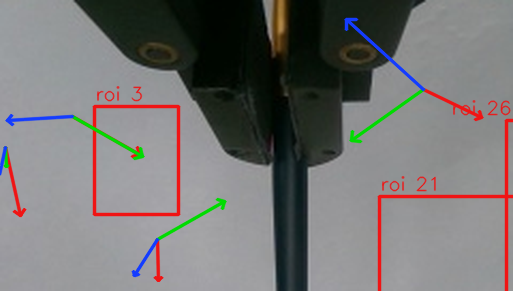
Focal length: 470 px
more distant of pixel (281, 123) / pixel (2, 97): pixel (2, 97)
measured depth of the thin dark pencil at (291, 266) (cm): 9.5
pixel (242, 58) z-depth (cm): 7.8
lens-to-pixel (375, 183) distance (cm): 15.8
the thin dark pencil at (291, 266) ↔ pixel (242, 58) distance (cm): 4.3
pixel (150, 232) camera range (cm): 18.1
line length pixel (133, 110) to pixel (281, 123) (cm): 9.3
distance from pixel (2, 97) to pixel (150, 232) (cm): 7.2
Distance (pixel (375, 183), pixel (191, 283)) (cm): 7.8
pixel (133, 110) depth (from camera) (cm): 17.3
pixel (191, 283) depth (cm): 18.1
